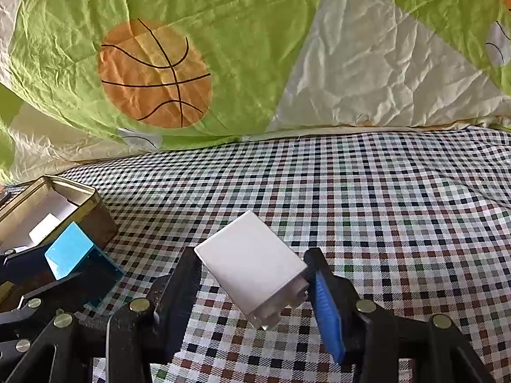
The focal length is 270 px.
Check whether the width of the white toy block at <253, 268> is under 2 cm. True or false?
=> false
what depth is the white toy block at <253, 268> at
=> Along the camera's viewing axis, the white toy block at <253, 268> is 10.0 cm out.
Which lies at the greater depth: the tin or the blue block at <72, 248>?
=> When the tin and the blue block at <72, 248> are compared by camera distance, the farther is the tin.
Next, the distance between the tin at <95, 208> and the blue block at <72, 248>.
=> The real-world distance between the tin and the blue block at <72, 248> is approximately 12.3 cm.
